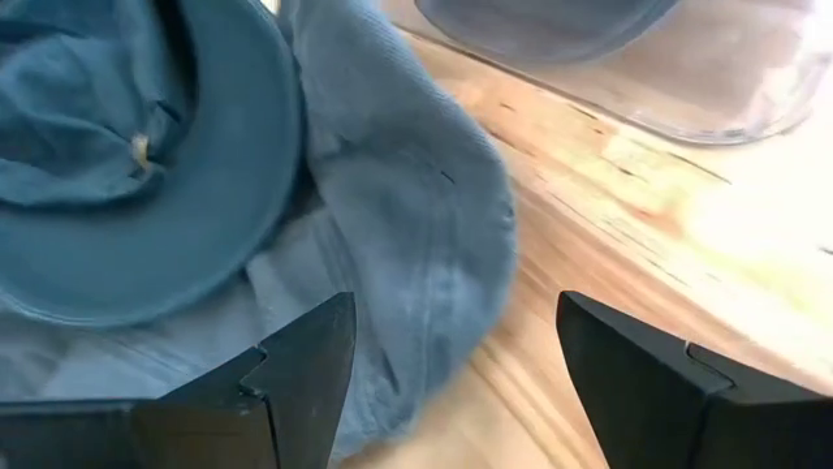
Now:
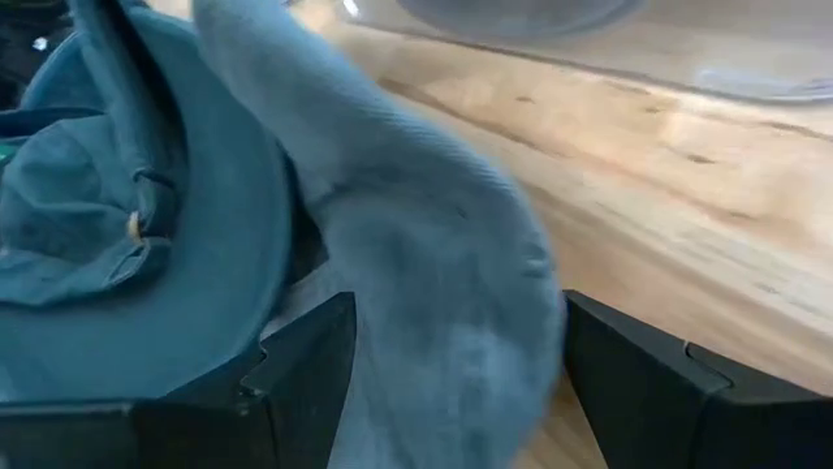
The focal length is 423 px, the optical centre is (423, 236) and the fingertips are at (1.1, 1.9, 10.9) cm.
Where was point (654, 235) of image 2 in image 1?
[585, 219]
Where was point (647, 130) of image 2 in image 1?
[593, 145]
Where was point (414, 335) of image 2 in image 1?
[398, 267]
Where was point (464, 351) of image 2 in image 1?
[437, 281]
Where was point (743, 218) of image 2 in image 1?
[646, 215]
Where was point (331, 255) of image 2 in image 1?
[326, 203]
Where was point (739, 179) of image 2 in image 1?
[648, 189]
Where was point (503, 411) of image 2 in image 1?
[463, 326]
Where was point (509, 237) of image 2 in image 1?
[488, 196]
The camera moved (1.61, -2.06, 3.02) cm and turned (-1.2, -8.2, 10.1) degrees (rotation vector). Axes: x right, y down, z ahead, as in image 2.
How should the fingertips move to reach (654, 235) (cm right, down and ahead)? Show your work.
Same point in image 1: (585, 219)
Lens distortion: small
Without the rotation = (585, 219) rotated by (1.2, 8.2, -10.1) degrees = (652, 173)
Shift in y = 173 - 235 = -62 px
Pixels from centre = 173 - 236 = -63 px
Depth = (focal length · move down - pixels from centre · move ahead) / shift = (423 · (-2.06) - (-63) · 3.02) / (-62) = (-871.38 - (-190.26)) / (-62) = -681.12 / (-62) = 11.0 cm
Right of the camera = (x - centre x) · depth / focal length = (654 - 423) · 11.0 / 423 = 6.0 cm
Down from the camera = (y - centre y) · depth / focal length = (235 - 236) · 11.0 / 423 = 0.0 cm
From the fingertips = (right, down, depth) - fingertips = (6.0, 0.0, 11.0) - (1.1, 1.9, 10.9) = (4.9, -1.9, 0.1) cm
Between the fingers? maybe
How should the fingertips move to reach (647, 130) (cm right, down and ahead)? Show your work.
Same point in image 1: (593, 145)
Lens distortion: small
Without the rotation = (593, 145) rotated by (1.2, 8.2, -10.1) degrees = (648, 93)
Shift in y = 93 - 130 = -37 px
Pixels from centre = 93 - 236 = -143 px
Depth = (focal length · move down - pixels from centre · move ahead) / shift = (423 · (-2.06) - (-143) · 3.02) / (-37) = (-871.38 - (-431.86)) / (-37) = -439.52 / (-37) = 11.9 cm
Right of the camera = (x - centre x) · depth / focal length = (647 - 423) · 11.9 / 423 = 6.3 cm
Down from the camera = (y - centre y) · depth / focal length = (130 - 236) · 11.9 / 423 = -3.0 cm
From the fingertips = (right, down, depth) - fingertips = (6.3, -3.0, 11.9) - (1.1, 1.9, 10.9) = (5.2, -4.9, 1.0) cm
Between the fingers? no
